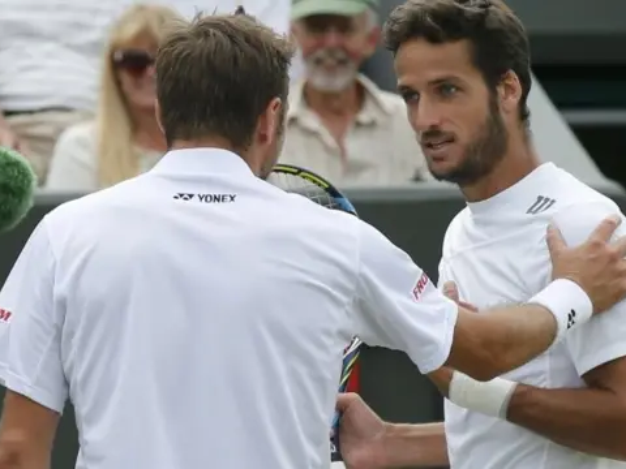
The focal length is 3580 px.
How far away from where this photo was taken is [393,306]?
19.3 ft

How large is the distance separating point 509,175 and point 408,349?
1.12m

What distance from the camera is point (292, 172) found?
702 centimetres

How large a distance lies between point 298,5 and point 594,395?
5991mm

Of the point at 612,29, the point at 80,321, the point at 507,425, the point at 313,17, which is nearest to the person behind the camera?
the point at 80,321

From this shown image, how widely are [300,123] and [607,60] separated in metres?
5.17

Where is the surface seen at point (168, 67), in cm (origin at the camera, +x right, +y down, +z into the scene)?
(-23, -27, 580)

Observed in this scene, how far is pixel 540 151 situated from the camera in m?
12.3

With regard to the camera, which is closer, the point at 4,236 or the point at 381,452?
the point at 381,452

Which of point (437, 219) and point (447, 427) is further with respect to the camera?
point (437, 219)

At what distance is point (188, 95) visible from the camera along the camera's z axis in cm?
575

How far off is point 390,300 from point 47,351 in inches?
22.5

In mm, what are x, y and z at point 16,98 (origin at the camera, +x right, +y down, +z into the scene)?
(-1028, -472, 12406)

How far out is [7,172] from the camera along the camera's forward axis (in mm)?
5898

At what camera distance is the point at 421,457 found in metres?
7.43

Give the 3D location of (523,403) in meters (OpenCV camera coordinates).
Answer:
(0.39, 0.31, 6.56)

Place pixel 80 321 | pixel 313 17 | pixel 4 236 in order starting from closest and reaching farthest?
pixel 80 321, pixel 4 236, pixel 313 17

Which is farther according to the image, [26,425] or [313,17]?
[313,17]

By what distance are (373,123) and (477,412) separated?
17.6 feet

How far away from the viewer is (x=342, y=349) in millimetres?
5898

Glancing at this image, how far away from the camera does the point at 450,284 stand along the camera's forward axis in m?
6.86

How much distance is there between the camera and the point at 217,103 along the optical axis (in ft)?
18.9

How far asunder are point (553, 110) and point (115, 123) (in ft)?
8.09
